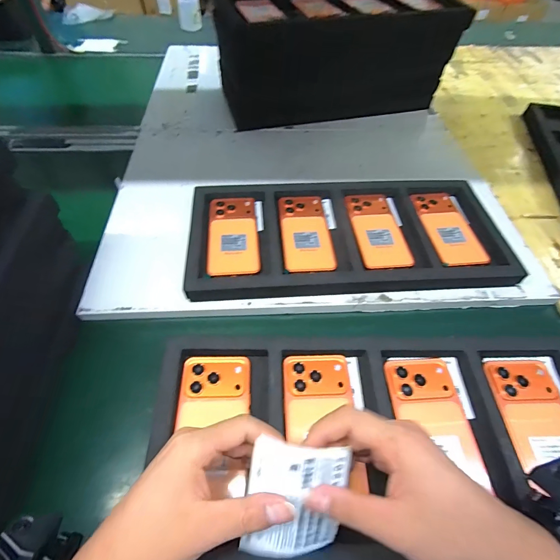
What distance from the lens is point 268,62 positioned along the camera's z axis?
622 mm

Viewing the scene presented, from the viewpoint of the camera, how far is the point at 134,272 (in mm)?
491

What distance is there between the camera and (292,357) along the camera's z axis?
0.376 meters

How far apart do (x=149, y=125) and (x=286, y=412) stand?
2.254 feet

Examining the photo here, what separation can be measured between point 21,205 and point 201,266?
208mm

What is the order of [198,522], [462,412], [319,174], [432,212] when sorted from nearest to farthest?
1. [198,522]
2. [462,412]
3. [432,212]
4. [319,174]

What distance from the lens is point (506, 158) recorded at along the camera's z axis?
70.6 centimetres

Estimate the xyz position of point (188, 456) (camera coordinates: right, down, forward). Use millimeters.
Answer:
(-61, 119, 211)

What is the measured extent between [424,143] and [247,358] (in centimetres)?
62.6

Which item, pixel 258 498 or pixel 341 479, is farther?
pixel 341 479

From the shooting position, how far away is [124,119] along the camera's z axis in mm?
1234

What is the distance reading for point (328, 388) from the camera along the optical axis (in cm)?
35.9

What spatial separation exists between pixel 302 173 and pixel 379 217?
8.16 inches

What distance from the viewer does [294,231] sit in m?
0.516

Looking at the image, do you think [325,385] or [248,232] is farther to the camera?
[248,232]

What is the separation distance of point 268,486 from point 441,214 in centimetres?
50.5

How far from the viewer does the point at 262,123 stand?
2.301ft

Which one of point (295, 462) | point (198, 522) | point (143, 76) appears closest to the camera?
point (198, 522)

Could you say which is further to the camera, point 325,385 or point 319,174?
point 319,174

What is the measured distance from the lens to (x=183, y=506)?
199mm

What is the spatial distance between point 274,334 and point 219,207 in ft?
0.802

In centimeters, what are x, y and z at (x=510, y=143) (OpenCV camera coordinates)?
(53.0, -31.3, 76.0)

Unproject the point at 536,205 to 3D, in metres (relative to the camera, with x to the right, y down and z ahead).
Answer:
(0.487, -0.141, 0.625)
